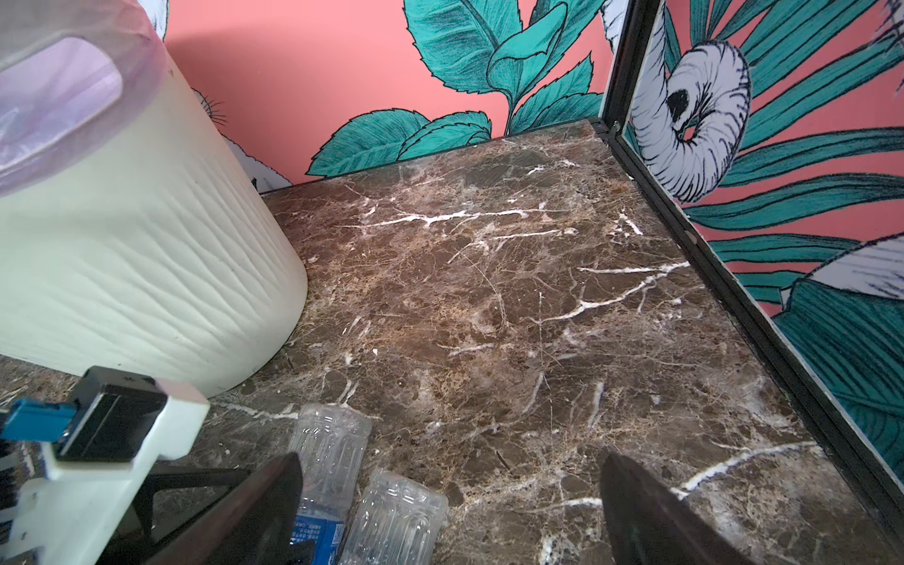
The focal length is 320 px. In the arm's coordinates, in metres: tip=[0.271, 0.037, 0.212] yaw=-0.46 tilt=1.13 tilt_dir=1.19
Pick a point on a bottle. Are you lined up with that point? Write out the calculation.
Bottle: pixel (400, 516)
Going straight down, the gripper lands at: (487, 521)
Error right in the image ≈ -0.055 m
Error up in the image ≈ 0.001 m
Image right, in the arm's axes = (cos(yaw), sin(yaw)) = (cos(-0.46), sin(-0.46)) = (0.896, -0.444)
Image up, in the arm's axes = (-sin(yaw), cos(yaw)) = (0.444, 0.896)
Move = error right * image right + error up * image up = -0.055 * (0.896, -0.444) + 0.001 * (0.444, 0.896) = (-0.049, 0.025) m
Goal = tip + move = (0.271, 0.037) + (-0.049, 0.025) = (0.222, 0.062) m
Distance to move = sqrt((-0.049)^2 + 0.025^2) = 0.055 m
Lined up (within 0.02 m)? 0.055 >= 0.02, so no
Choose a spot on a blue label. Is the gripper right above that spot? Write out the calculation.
Blue label: pixel (321, 530)
Going straight down, the gripper lands at: (487, 521)
Error right in the image ≈ -0.115 m
Error up in the image ≈ -0.005 m
Image right, in the arm's axes = (cos(yaw), sin(yaw)) = (cos(-0.46), sin(-0.46)) = (0.896, -0.444)
Image up, in the arm's axes = (-sin(yaw), cos(yaw)) = (0.444, 0.896)
Move = error right * image right + error up * image up = -0.115 * (0.896, -0.444) + (-0.005) * (0.444, 0.896) = (-0.105, 0.047) m
Goal = tip + move = (0.271, 0.037) + (-0.105, 0.047) = (0.166, 0.084) m
Distance to move = sqrt((-0.105)^2 + 0.047^2) = 0.115 m
Lined up (within 0.02 m)? 0.115 >= 0.02, so no
